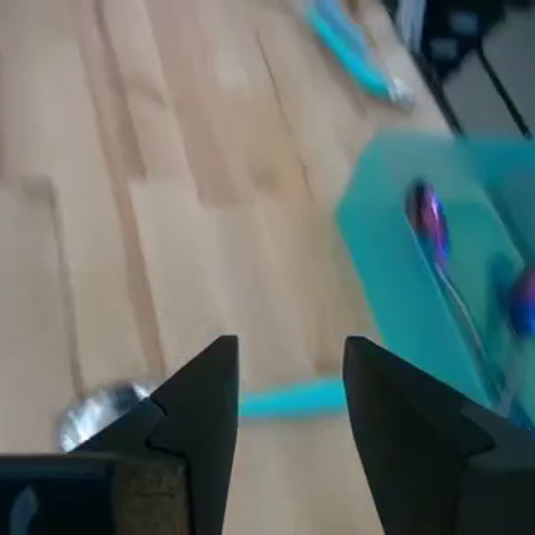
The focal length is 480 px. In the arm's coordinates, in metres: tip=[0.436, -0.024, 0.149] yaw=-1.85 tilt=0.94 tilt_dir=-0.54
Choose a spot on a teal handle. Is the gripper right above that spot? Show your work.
Teal handle: pixel (289, 397)
Where the gripper would land: (168, 467)
Offset right in the picture ≈ 0.063 m
Offset up in the picture ≈ 0.039 m
Picture right, in the arm's axes = (cos(yaw), sin(yaw)) = (cos(-1.85), sin(-1.85)) = (-0.276, -0.961)
Picture up, in the arm's axes = (-sin(yaw), cos(yaw)) = (0.961, -0.276)
Move = offset right × picture right + offset up × picture up = 0.063 × (-0.276, -0.961) + 0.039 × (0.961, -0.276) = (0.020, -0.071) m
Target = tip + move = (0.436, -0.024) + (0.020, -0.071) = (0.456, -0.095) m
Length of the move = √(0.020² + (-0.071)²) = 0.074 m
Lined up (within 0.02 m)? 0.074 ≥ 0.02, so no
